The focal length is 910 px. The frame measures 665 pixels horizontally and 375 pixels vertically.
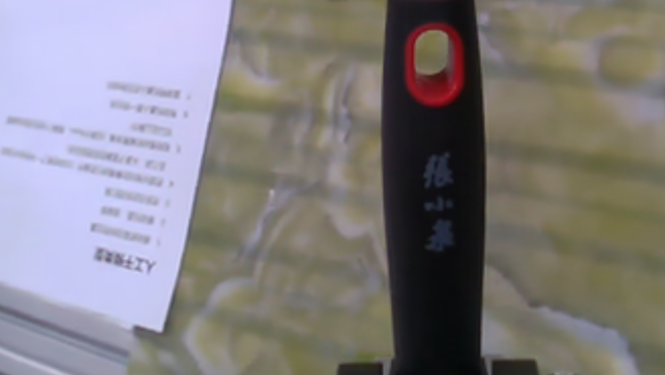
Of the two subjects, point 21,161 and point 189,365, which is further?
point 21,161

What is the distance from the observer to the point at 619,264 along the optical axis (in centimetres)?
41.2

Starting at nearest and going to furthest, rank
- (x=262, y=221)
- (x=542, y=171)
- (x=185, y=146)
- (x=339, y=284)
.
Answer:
(x=542, y=171) < (x=339, y=284) < (x=262, y=221) < (x=185, y=146)

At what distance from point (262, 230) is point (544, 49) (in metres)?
0.191

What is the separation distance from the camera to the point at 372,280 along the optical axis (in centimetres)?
48.5

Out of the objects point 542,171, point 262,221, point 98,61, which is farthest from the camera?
point 98,61

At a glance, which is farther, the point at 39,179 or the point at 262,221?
the point at 39,179

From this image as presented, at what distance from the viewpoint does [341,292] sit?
1.623ft

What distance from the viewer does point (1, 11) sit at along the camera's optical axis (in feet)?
2.203

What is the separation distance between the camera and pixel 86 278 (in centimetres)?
59.9

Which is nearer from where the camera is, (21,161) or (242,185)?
(242,185)

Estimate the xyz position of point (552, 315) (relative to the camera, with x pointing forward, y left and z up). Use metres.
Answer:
(0.427, -0.103, -0.060)

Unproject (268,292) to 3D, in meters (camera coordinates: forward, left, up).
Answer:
(0.521, 0.034, -0.058)

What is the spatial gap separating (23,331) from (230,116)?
0.202 meters

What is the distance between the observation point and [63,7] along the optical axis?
0.636 meters

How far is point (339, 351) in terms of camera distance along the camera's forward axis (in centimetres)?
49.2

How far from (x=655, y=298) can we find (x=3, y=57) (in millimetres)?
475

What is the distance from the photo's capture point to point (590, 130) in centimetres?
42.5

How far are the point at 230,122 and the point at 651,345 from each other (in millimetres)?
273

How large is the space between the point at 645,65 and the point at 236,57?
0.247 meters

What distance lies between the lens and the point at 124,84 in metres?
0.599

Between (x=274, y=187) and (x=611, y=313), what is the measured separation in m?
0.205

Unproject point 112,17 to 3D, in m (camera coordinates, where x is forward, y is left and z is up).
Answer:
(0.611, 0.141, 0.111)
